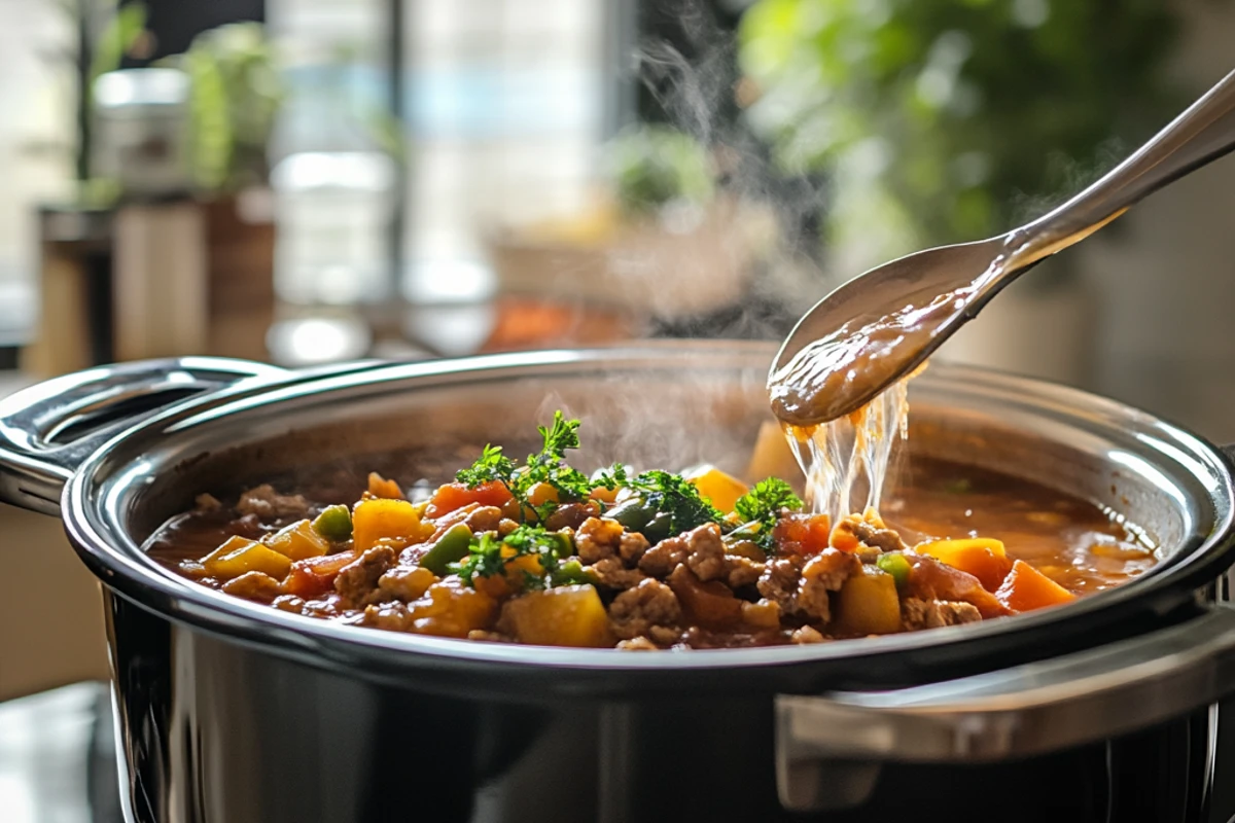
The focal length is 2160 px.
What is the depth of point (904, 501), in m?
0.697
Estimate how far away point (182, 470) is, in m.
0.618
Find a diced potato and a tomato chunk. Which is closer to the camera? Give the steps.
Diced potato: pixel (558, 617), depth ≈ 50.6 cm
Tomato chunk: pixel (465, 497), depth ≈ 58.3 cm
Comparison: 50.6 < 58.3
Closer: diced potato
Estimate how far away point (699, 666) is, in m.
0.426
